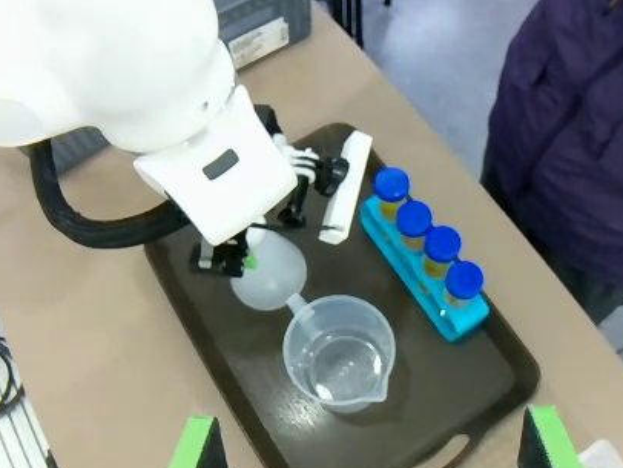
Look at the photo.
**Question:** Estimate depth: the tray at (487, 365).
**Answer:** Roughly 55.3 cm.

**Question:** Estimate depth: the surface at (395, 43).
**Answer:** Roughly 192.2 cm.

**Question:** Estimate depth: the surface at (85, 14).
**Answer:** Roughly 21.0 cm.

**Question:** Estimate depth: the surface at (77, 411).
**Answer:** Roughly 58.2 cm.

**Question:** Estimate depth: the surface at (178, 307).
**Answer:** Roughly 58.8 cm.

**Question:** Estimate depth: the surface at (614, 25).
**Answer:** Roughly 45.9 cm.

